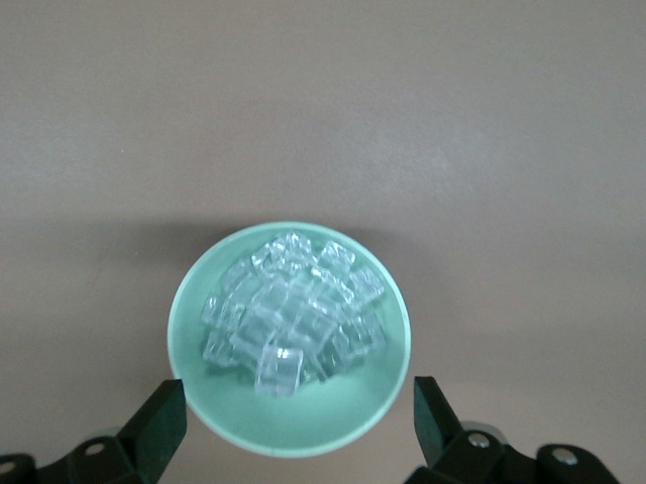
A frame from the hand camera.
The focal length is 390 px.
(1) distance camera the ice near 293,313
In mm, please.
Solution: It's roughly 238mm from the lens.
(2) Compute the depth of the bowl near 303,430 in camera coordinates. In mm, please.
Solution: Around 232mm.
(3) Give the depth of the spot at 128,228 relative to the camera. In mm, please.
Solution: Looks like 260mm.
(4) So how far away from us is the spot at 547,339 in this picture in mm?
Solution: About 264mm from the camera.
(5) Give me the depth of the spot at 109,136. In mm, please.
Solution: 254mm or so.
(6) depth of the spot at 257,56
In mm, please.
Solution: 247mm, roughly.
